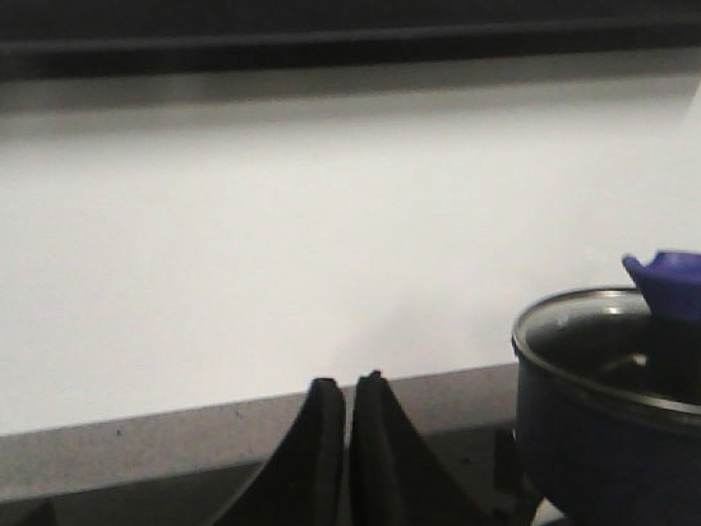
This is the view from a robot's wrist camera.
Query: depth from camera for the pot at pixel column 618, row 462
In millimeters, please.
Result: 289
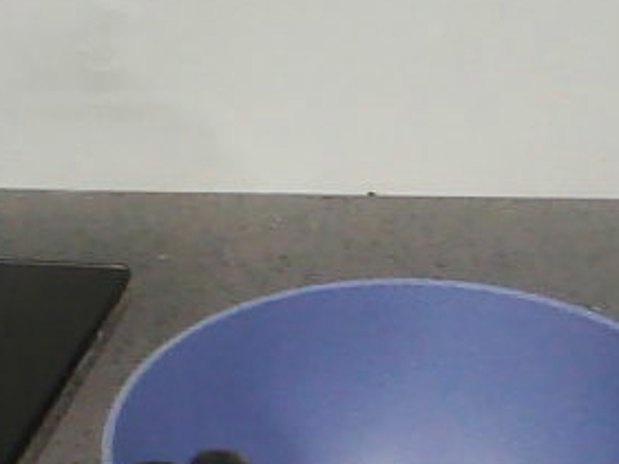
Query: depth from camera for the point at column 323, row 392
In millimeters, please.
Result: 331
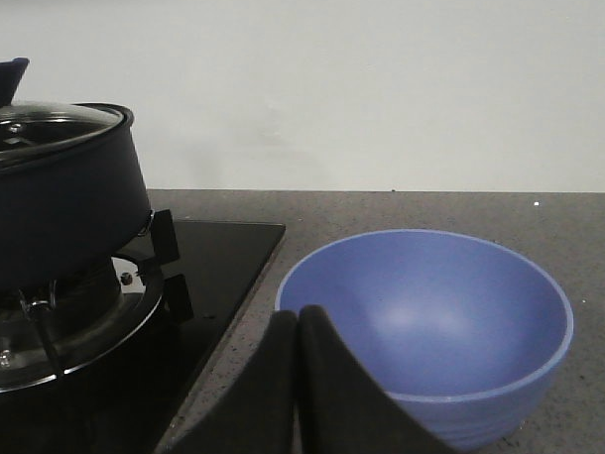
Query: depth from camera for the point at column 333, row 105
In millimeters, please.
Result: 548
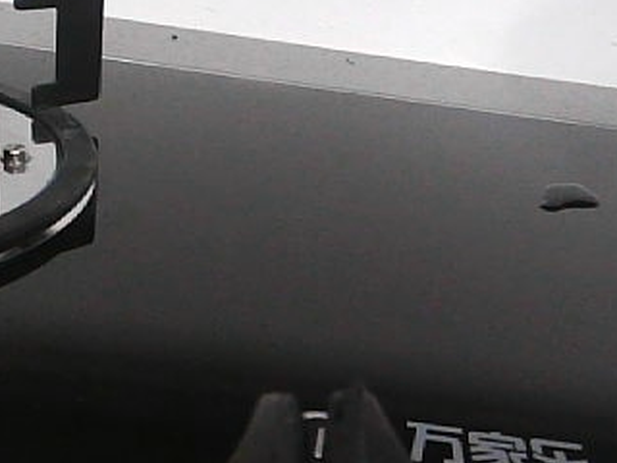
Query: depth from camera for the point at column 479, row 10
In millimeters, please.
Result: 551
